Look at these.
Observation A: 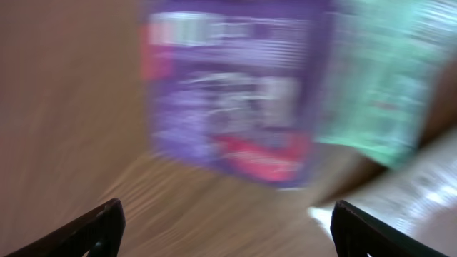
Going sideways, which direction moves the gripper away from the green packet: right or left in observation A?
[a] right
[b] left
b
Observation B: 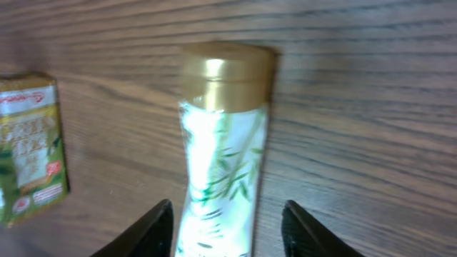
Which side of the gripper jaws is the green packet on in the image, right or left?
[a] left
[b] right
a
